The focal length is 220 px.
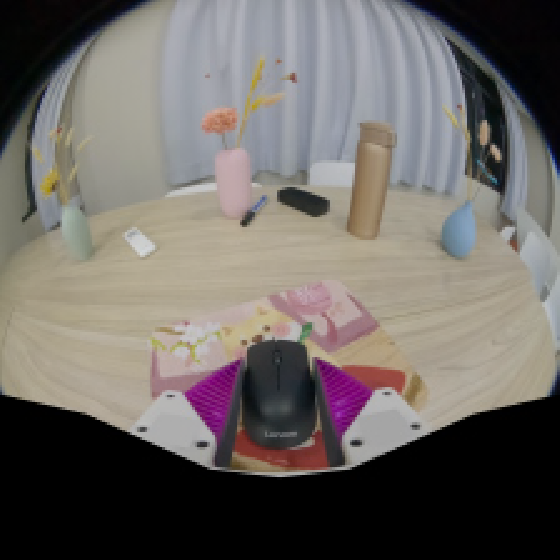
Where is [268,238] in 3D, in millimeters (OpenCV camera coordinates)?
(-20, -71, 381)

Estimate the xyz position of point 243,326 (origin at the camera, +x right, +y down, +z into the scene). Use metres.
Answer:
(-0.041, 0.052, 0.237)

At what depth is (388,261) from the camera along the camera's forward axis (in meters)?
0.34

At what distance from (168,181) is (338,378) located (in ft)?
3.57

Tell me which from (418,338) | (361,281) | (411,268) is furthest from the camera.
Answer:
(411,268)

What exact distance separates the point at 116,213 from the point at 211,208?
1.223 ft

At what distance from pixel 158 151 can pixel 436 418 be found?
4.109ft

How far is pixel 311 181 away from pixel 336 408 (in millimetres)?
964

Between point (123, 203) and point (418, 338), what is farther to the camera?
point (123, 203)

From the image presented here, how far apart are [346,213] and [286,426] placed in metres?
0.46

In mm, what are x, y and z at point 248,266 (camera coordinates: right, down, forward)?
(-47, -19, 324)

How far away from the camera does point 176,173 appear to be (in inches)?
33.04

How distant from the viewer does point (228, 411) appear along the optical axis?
9.0cm

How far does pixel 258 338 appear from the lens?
22.5cm

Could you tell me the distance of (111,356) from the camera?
0.19m

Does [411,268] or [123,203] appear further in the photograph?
[123,203]

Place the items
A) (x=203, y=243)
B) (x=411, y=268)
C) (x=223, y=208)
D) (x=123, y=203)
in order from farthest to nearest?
(x=123, y=203) → (x=223, y=208) → (x=203, y=243) → (x=411, y=268)

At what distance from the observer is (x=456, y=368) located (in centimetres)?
18.1

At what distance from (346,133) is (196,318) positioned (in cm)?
102.7

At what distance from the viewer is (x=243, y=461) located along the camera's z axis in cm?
12.8

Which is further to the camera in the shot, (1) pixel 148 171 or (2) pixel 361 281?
(1) pixel 148 171

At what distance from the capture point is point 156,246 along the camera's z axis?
0.37 m

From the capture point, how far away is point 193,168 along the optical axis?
869mm
